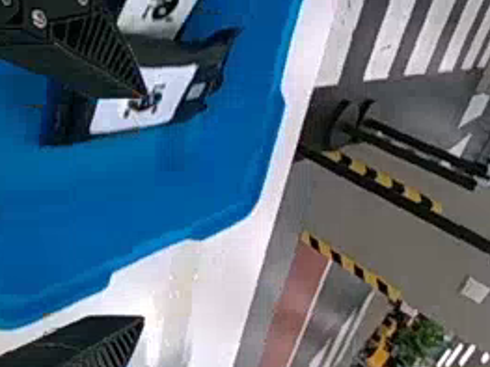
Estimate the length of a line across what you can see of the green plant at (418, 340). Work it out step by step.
True size ≈ 83.0 cm
Edges: (411, 326), (426, 356)
Size in pixels = sqrt((426 - 411)^2 + (356 - 326)^2) = 34 px
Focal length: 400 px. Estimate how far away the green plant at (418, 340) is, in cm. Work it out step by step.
Distance = focal length * true size / size in pixels = 400 * 83.0 / 34 = 976.5 cm
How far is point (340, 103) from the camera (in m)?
2.42
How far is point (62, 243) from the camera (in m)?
0.27
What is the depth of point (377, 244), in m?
2.62
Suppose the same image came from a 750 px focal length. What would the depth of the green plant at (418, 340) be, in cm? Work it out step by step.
Distance = focal length * true size / size in pixels = 750 * 83.0 / 34 = 1830.9 cm
